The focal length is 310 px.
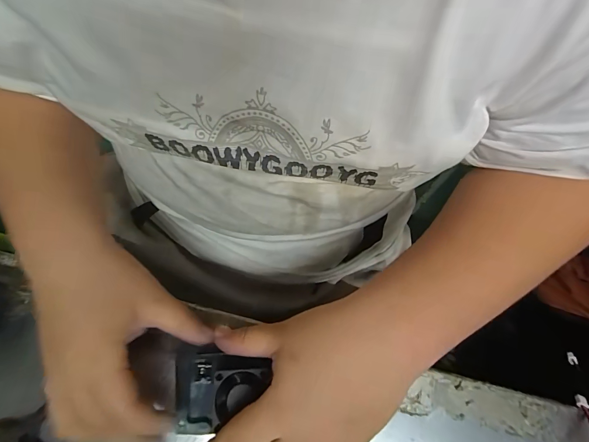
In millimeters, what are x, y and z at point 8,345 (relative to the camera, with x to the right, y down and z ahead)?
(-243, 105, 259)

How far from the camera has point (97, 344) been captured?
18.9 centimetres

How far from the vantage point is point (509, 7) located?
0.442 feet

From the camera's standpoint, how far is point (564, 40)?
14.9 centimetres

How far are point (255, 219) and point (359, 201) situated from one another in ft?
0.299

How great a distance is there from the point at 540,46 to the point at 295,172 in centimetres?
14.7

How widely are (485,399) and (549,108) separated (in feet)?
0.728

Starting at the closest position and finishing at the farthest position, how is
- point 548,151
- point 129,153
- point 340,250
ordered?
1. point 548,151
2. point 129,153
3. point 340,250

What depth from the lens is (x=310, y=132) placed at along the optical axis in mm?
192

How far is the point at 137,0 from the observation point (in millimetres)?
150

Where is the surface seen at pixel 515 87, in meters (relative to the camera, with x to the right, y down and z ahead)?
(0.126, -0.077, 0.184)

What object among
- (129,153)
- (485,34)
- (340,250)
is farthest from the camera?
(340,250)

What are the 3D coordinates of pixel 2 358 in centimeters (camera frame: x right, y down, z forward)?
(-24.2, 11.4, 25.4)

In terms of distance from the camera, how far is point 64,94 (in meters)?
0.214

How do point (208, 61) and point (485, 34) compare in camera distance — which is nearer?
point (485, 34)

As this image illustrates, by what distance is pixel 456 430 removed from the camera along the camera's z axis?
255 mm

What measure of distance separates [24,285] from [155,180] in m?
0.154

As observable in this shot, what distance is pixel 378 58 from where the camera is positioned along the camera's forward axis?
0.154 meters

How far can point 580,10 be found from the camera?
13.6 centimetres

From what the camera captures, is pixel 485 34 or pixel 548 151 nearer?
pixel 485 34

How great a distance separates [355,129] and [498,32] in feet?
0.251

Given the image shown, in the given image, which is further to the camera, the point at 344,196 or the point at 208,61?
the point at 344,196

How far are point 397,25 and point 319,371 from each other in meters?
0.191
